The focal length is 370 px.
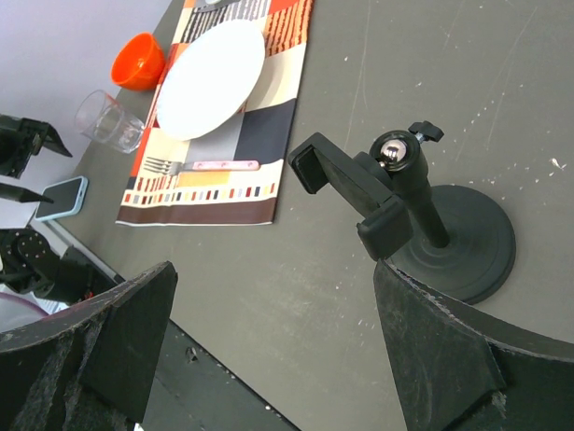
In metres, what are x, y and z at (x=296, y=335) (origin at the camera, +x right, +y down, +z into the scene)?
(0.010, 0.123, 0.375)

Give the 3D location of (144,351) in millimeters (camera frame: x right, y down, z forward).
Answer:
(-45, 43, 113)

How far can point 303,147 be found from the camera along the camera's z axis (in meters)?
0.205

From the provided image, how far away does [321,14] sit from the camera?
529 mm

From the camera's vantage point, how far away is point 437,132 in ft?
0.639

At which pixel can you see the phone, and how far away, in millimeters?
(61,197), 719 millimeters

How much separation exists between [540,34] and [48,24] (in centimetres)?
79.0

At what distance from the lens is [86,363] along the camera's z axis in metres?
0.080

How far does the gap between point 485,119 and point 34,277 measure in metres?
0.593

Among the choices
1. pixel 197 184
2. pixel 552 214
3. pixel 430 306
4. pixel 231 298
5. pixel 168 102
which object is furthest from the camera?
pixel 168 102

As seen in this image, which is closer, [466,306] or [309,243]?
[466,306]

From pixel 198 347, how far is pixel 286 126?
0.973ft

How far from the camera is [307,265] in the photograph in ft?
1.301

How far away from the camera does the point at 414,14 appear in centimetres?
44.4

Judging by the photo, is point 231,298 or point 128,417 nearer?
point 128,417

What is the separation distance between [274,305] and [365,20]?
38.4 cm

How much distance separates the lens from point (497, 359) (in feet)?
0.217

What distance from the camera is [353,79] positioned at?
1.499 ft
